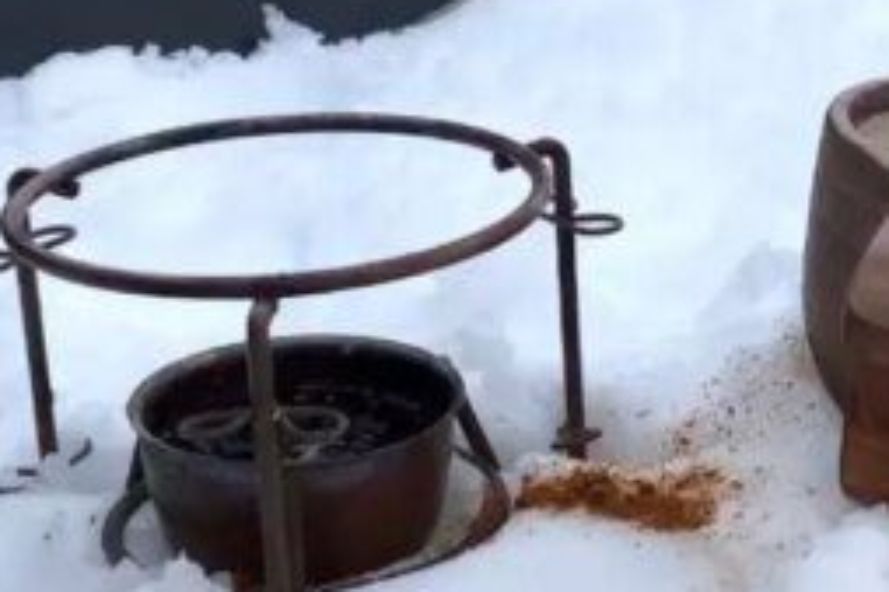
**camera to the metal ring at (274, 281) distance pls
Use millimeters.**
669 millimeters

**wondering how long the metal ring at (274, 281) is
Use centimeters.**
12.1 centimeters

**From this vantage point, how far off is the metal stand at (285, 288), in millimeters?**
670 millimeters

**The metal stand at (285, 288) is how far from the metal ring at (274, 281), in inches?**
0.1 inches

